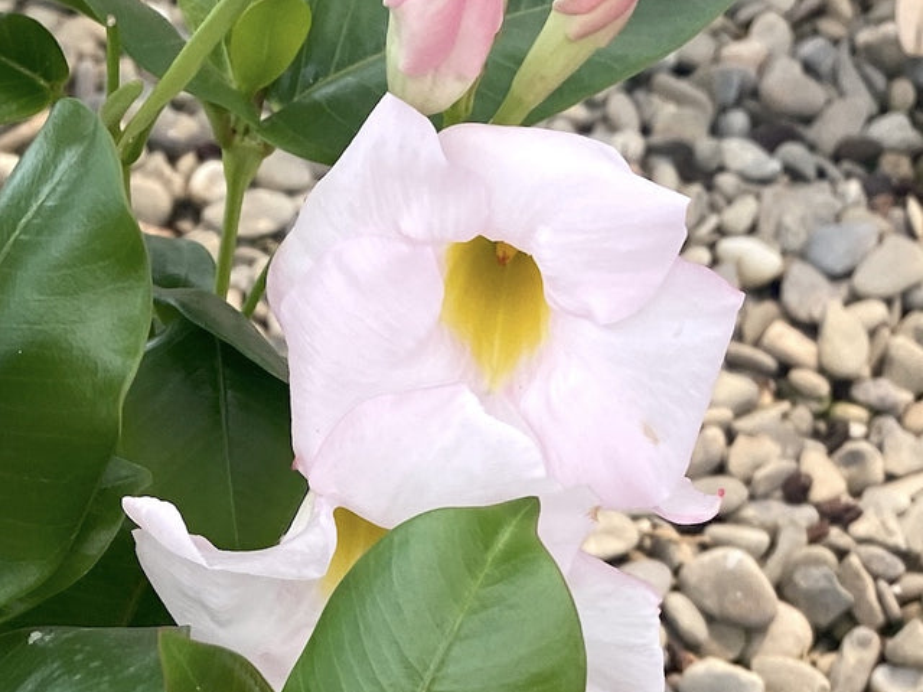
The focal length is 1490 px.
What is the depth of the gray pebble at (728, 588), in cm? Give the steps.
Edge pixels: (697, 554), (766, 627)
Real size ≈ 9.3 cm
Size in pixels = √((766 − 697)² + (627 − 554)²) = 100 px
Distance = focal length × real size ÷ size in pixels = 1490 × 9.3 ÷ 100 = 138.6 cm
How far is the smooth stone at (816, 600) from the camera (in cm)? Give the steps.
Edge pixels: (793, 568), (842, 617)
Real size ≈ 6.5 cm
Size in pixels = √((842 − 793)² + (617 − 568)²) = 69 px
Distance = focal length × real size ÷ size in pixels = 1490 × 6.5 ÷ 69 = 140.4 cm
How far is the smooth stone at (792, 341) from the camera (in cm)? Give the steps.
Edge pixels: (766, 328), (817, 367)
Real size ≈ 7.0 cm
Size in pixels = √((817 − 766)² + (367 − 328)²) = 64 px
Distance = focal length × real size ÷ size in pixels = 1490 × 7.0 ÷ 64 = 163.0 cm
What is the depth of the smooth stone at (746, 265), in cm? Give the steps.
Edge pixels: (716, 258), (783, 258)
Real size ≈ 7.5 cm
Size in pixels = 783 − 716 = 67 px
Distance = focal length × real size ÷ size in pixels = 1490 × 7.5 ÷ 67 = 166.8 cm
